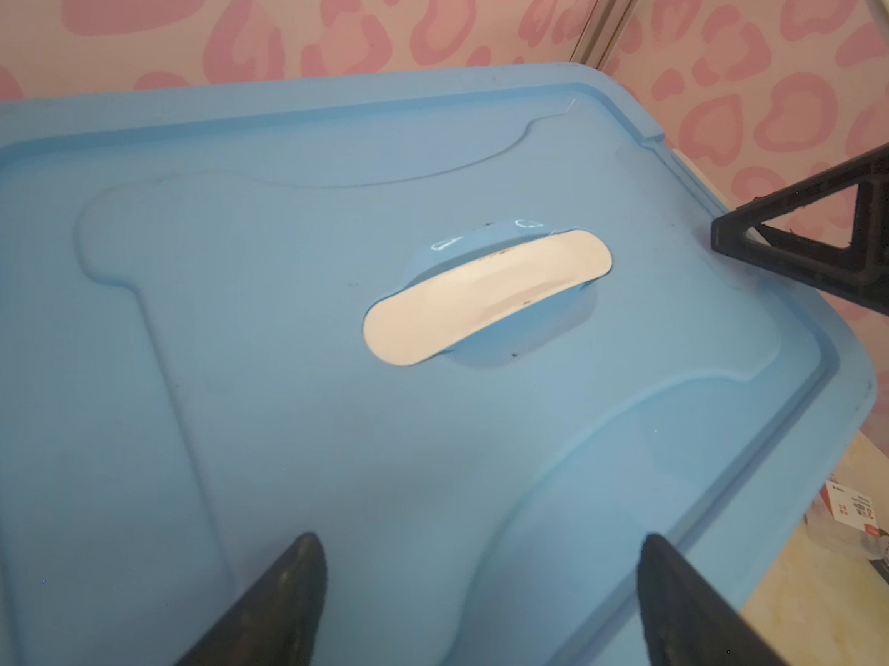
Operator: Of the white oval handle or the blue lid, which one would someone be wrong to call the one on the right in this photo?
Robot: the blue lid
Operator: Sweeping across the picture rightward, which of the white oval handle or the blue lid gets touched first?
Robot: the blue lid
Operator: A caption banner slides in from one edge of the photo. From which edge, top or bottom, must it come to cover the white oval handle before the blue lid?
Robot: top
